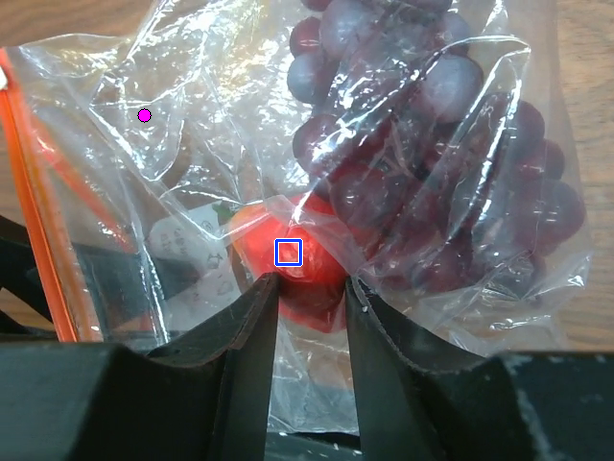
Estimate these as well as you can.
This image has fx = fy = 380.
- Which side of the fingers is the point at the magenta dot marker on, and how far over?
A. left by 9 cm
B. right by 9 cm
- A.
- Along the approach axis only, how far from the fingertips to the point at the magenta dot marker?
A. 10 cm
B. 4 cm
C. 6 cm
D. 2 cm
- A.
